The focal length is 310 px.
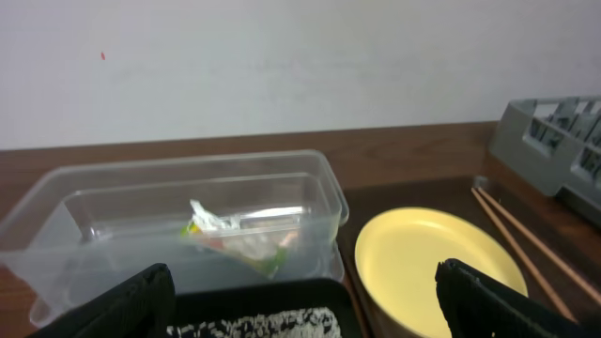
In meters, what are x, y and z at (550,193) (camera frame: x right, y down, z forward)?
(0.396, 0.039, 0.482)

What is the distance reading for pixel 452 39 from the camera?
0.594 metres

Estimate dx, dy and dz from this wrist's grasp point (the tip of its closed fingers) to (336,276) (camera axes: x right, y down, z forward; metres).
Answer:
(0.039, 0.087, 0.249)

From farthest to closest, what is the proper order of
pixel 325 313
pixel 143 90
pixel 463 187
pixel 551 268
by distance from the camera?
1. pixel 143 90
2. pixel 463 187
3. pixel 551 268
4. pixel 325 313

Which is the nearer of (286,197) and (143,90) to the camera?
(286,197)

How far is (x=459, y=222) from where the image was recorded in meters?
0.403

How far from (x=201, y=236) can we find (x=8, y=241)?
0.168m

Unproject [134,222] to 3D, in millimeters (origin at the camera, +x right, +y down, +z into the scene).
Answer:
(-219, 69, 394)

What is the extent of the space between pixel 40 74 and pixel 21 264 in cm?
39.6

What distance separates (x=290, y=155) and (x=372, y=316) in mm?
202

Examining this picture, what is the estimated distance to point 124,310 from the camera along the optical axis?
2.89 inches

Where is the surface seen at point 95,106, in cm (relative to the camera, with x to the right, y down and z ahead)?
(-37.0, -11.2, 53.9)

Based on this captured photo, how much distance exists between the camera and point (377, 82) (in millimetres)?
614

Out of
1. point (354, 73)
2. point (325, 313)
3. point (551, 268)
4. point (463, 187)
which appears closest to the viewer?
point (325, 313)

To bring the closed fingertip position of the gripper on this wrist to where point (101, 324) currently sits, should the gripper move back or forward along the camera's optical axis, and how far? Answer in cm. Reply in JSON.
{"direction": "back", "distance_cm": 2.9}

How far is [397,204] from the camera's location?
0.461 metres

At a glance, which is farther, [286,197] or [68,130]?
[68,130]

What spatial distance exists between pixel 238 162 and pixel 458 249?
30.0cm

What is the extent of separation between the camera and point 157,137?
591mm

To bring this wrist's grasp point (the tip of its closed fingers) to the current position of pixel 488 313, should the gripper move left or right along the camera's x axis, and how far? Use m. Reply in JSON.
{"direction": "right", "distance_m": 0.042}

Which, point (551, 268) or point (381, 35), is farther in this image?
point (381, 35)

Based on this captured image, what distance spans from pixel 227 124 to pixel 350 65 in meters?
0.265

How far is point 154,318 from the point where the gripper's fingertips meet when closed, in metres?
0.044

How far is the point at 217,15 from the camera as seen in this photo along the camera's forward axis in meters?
0.497

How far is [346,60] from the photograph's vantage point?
0.578 metres

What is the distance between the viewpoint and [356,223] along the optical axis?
425 mm

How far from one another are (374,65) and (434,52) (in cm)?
12.6
